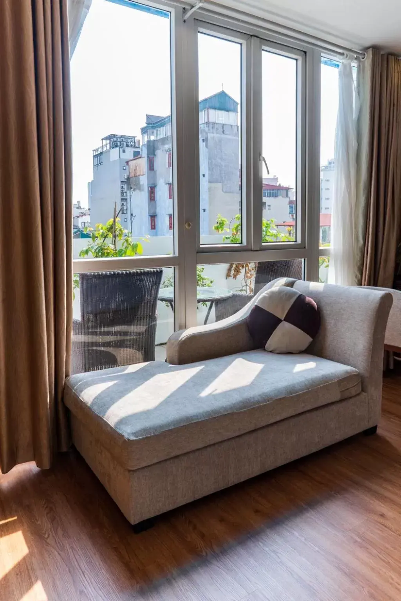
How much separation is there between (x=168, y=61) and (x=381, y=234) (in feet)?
6.77

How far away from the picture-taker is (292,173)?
3398mm

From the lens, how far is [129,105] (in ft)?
8.48

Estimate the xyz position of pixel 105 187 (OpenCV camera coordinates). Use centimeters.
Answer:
(-53, -64, 252)

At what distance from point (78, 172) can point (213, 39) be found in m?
1.29

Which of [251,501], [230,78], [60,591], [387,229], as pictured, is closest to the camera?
[60,591]

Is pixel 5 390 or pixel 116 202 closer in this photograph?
pixel 5 390

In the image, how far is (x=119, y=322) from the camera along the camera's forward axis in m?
2.60

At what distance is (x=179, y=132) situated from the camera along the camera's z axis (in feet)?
8.89

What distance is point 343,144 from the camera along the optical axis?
342cm

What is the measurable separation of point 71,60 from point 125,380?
66.1 inches

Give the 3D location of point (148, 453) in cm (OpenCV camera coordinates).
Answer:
(-19, 55, 160)

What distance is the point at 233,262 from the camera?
10.0 feet

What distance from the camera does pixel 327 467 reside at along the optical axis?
2.11 metres

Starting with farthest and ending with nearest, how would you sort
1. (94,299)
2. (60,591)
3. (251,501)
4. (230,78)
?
(230,78) → (94,299) → (251,501) → (60,591)

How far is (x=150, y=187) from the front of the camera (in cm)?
269

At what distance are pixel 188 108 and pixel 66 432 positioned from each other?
199 cm

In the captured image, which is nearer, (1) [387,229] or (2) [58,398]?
(2) [58,398]

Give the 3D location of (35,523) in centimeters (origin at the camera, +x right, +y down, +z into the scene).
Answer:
(-64, 87, 174)

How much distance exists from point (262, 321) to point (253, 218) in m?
0.89

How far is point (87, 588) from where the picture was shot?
4.64 feet

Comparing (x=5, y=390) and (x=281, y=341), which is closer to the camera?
(x=5, y=390)

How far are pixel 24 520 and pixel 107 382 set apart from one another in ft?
2.09
